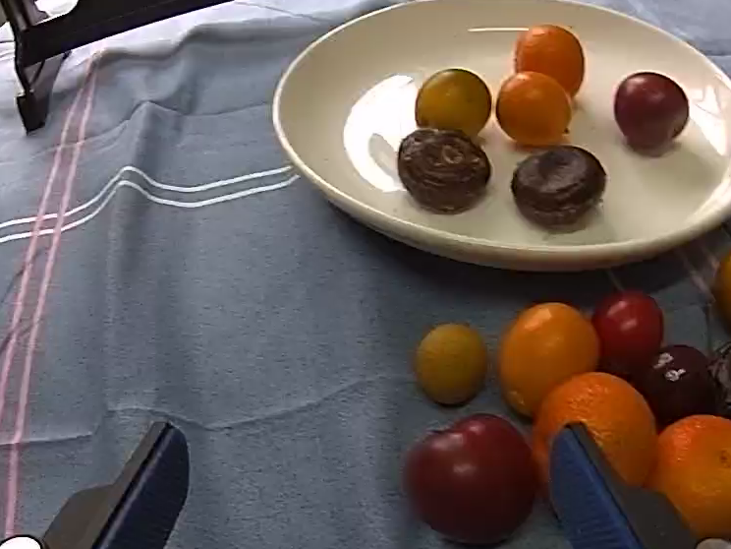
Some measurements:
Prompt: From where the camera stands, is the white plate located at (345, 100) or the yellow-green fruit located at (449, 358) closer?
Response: The yellow-green fruit, it seems.

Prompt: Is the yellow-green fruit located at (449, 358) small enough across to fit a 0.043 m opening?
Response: yes

